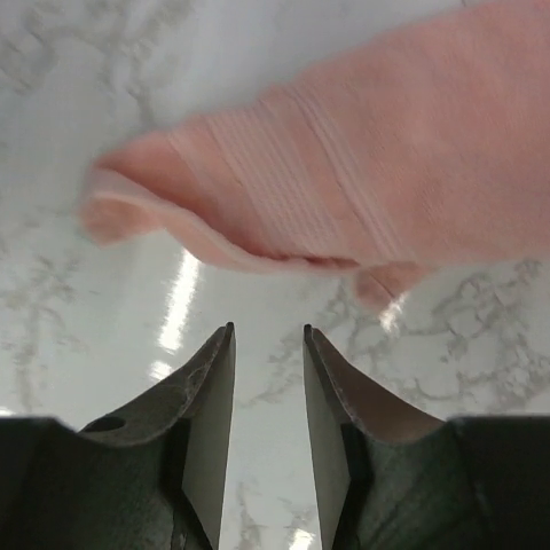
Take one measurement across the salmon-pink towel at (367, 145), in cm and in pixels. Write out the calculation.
Physical size ≈ 12.5 cm
Edges: (350, 53), (397, 296)
Size in the image = √((397 - 350)² + (296 - 53)²) = 248 px
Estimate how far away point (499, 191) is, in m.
0.186
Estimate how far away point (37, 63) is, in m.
0.257
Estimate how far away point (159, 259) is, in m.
0.260
